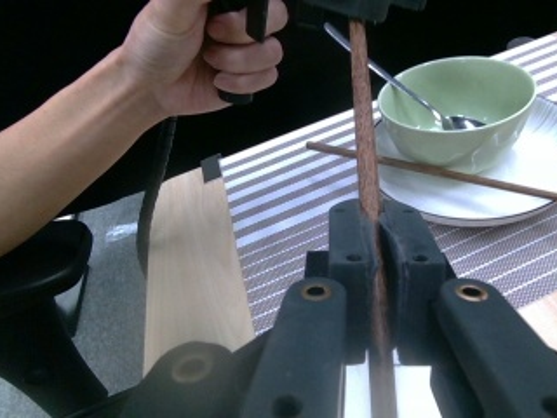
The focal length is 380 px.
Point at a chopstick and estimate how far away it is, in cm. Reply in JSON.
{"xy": [423, 169], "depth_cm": 29.9}
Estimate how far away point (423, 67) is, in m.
0.345
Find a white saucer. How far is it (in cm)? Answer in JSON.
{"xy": [545, 162], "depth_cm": 31.3}
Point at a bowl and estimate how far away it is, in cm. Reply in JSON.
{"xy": [479, 87], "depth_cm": 33.5}
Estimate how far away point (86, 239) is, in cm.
34.6
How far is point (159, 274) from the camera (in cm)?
32.9
